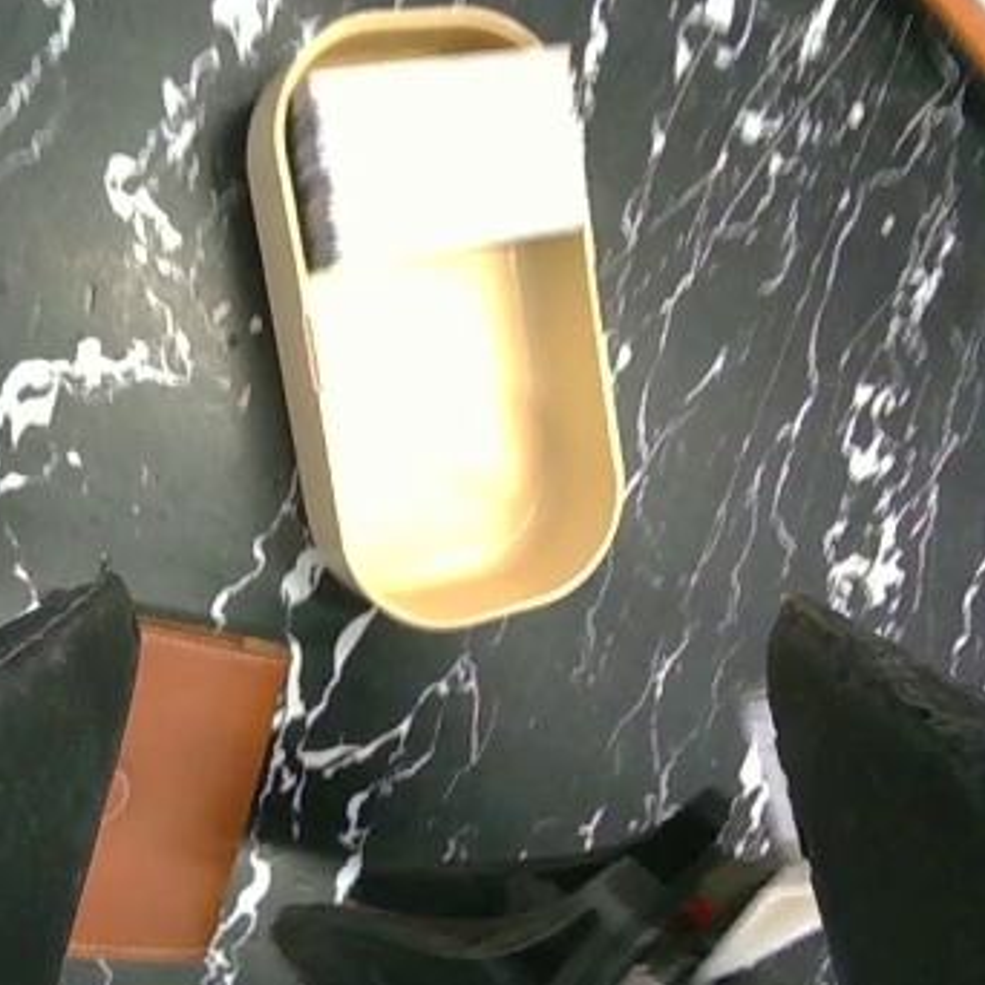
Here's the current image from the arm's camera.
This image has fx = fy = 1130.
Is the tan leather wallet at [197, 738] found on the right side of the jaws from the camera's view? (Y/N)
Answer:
N
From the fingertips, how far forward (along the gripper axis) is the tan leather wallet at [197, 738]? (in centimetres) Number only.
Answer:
8.0
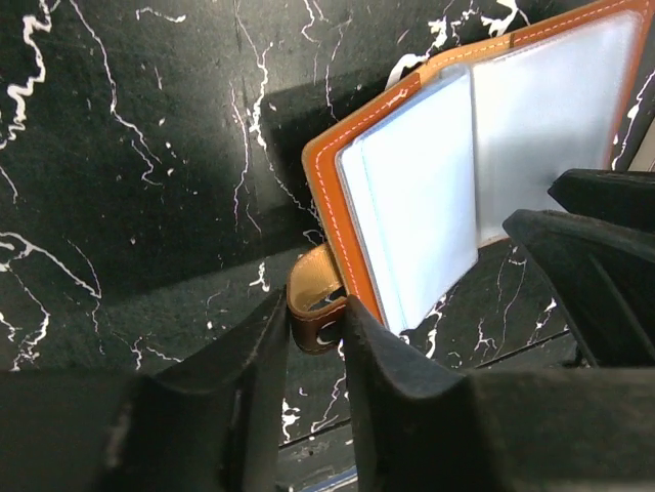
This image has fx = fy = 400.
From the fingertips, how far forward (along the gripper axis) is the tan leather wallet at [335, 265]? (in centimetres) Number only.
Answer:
0.9
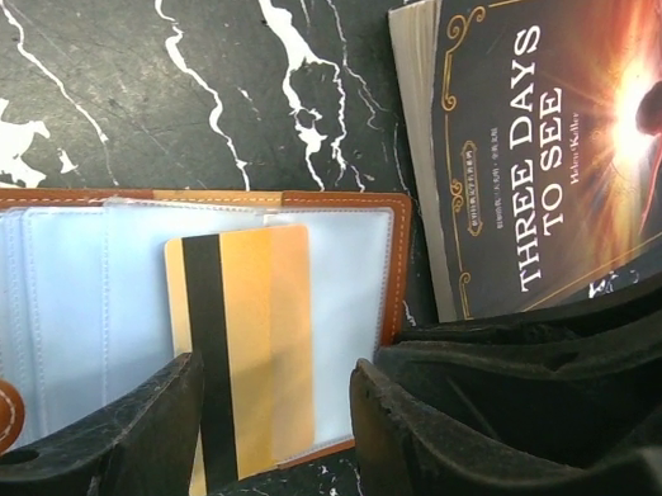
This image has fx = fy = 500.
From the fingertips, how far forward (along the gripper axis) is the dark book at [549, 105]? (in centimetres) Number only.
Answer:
12.2
